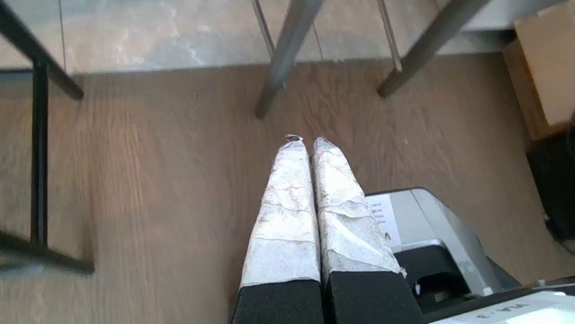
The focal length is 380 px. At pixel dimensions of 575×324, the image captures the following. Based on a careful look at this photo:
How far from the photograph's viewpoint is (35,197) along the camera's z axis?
0.557 metres

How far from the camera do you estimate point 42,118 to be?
1.974 feet

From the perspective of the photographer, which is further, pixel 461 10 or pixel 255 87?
pixel 255 87

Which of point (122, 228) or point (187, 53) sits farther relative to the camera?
point (187, 53)

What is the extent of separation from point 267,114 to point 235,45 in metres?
0.199

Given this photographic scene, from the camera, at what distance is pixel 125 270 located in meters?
0.745

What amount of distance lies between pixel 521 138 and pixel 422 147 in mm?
340

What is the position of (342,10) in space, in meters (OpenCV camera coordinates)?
(0.154, -0.424, 1.079)

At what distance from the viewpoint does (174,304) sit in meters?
0.753

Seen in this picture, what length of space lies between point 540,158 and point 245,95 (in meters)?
0.834

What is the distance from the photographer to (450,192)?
3.310ft

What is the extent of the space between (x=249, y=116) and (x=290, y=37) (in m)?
0.299

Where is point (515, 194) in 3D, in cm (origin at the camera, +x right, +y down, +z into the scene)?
(63.5, 9.2, 106.2)

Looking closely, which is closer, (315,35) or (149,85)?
(149,85)

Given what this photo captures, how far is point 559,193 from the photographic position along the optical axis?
1.022 meters

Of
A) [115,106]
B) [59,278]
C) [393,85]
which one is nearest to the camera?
[59,278]

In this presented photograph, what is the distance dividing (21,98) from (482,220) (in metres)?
1.141

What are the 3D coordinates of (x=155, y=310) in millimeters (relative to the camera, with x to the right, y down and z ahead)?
(-266, 299, 740)

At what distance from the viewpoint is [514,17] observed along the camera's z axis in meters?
1.052

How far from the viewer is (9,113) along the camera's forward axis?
76.2 centimetres

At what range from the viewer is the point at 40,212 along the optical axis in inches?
22.08

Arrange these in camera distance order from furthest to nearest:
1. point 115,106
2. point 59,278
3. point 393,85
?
point 393,85 → point 115,106 → point 59,278

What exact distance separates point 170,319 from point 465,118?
3.055ft
